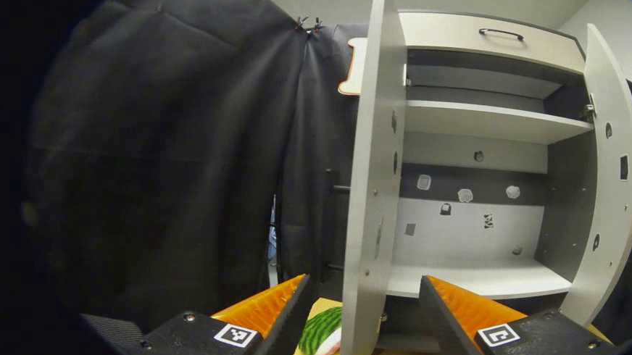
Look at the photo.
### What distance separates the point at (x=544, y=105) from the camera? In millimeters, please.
It's about 413mm away.

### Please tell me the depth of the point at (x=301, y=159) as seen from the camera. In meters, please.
Close to 0.819m.

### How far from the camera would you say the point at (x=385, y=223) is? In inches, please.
It's roughly 11.0in from the lens.

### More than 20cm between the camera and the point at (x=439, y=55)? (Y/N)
Y.

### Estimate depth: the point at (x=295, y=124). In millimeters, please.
821mm or so.

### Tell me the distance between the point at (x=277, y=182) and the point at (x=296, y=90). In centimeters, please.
Somewhere around 39.2cm.

